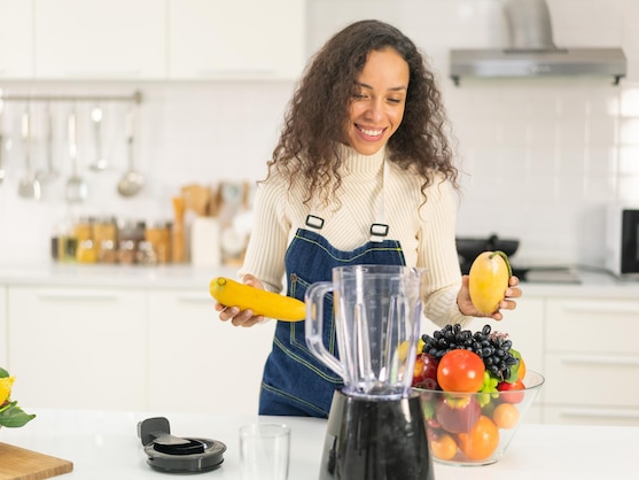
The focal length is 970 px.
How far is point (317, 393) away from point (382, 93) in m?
0.61

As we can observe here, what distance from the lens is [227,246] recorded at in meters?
3.87

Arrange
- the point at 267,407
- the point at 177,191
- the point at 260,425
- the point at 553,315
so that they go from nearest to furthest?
the point at 260,425 < the point at 267,407 < the point at 553,315 < the point at 177,191

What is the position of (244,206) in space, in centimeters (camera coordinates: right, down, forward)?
(-30, -14, 394)

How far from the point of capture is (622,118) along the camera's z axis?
3835 millimetres

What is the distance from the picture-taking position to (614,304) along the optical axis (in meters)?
3.32

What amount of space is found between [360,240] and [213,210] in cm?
199

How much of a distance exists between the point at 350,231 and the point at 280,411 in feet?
1.32

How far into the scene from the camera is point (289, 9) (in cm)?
362

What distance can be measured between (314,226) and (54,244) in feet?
7.37

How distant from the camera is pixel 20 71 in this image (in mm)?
3709

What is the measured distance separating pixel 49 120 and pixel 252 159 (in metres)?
0.87

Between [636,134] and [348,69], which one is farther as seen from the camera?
[636,134]

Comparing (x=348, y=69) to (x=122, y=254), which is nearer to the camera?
(x=348, y=69)

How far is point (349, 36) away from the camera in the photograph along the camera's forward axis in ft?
6.46

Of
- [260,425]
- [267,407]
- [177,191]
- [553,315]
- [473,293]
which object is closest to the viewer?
[260,425]

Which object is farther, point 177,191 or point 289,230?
point 177,191

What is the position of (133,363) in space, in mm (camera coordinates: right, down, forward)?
(-673, 447, 3497)

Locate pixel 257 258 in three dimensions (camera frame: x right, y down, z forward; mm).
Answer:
(-135, 41, 2114)

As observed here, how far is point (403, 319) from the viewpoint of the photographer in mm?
1290

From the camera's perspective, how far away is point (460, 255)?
3.55m

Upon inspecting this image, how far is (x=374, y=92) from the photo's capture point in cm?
195

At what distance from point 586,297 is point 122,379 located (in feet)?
5.49
